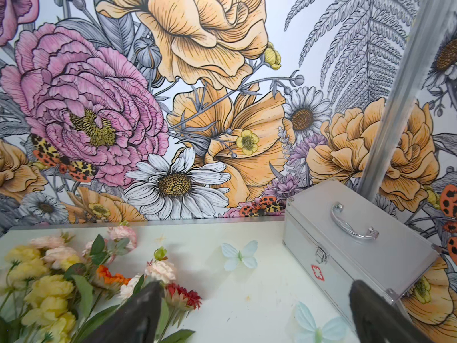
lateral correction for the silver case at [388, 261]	22.6 centimeters right
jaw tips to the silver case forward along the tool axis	17.4 centimeters
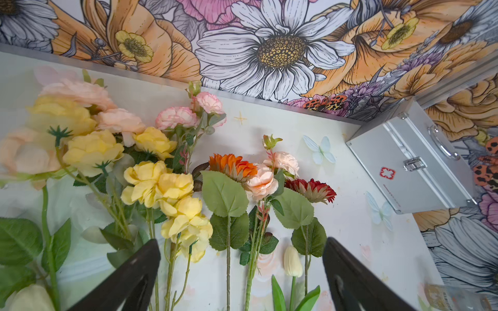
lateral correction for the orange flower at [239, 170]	0.7 centimeters left
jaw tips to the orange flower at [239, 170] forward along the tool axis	17.5 centimeters
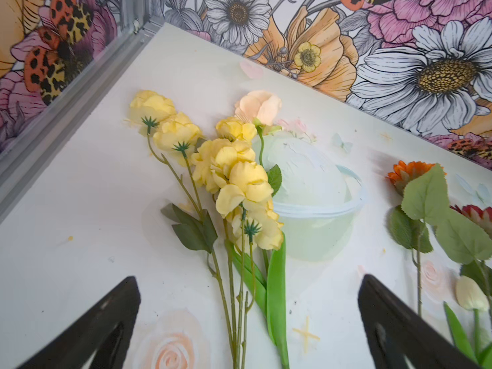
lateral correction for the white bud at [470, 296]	31.1 centimeters right
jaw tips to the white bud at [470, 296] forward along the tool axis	14.1 centimeters
